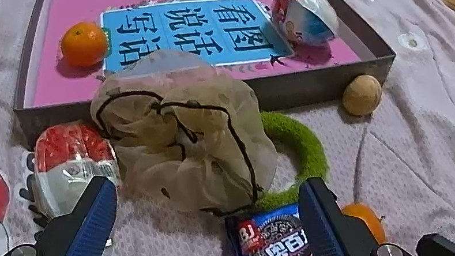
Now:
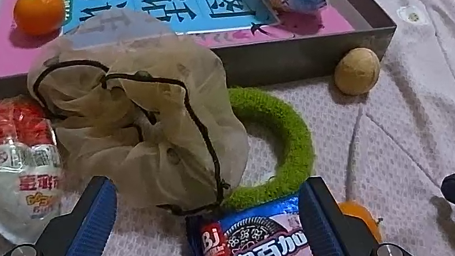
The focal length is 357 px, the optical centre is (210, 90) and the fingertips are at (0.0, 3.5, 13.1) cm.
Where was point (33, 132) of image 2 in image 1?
[97, 150]
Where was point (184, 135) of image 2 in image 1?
[224, 150]
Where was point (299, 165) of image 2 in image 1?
[315, 175]
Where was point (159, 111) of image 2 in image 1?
[202, 132]
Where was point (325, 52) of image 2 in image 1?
[334, 80]
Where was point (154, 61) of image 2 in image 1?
[200, 92]
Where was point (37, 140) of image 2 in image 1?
[101, 157]
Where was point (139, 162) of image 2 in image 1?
[187, 174]
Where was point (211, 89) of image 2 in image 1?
[245, 114]
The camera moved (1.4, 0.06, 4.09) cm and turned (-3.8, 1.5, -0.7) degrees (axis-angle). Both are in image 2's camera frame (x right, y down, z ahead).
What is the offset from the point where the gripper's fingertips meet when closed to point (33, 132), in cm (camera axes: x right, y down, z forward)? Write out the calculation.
In image 1: (97, 150)
Lens distortion: too large to triangulate
Depth: about 15.0 cm
Right of the camera: about -8.2 cm
Down from the camera: about 2.0 cm
From the fingertips = (right, down, depth) - fingertips = (-8.2, 2.0, 15.0) - (0.0, 3.5, 13.1) = (-8.2, -1.5, 1.9) cm
Is that point where the fingertips would close? no
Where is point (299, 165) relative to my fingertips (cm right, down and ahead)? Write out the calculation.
In image 1: (315, 175)
Lens distortion: too large to triangulate
Depth: about 17.7 cm
Right of the camera: about 4.6 cm
Down from the camera: about 3.9 cm
From the fingertips = (right, down, depth) - fingertips = (4.6, 3.9, 17.7) - (0.0, 3.5, 13.1) = (4.6, 0.4, 4.6) cm
Is that point where the fingertips would close? no
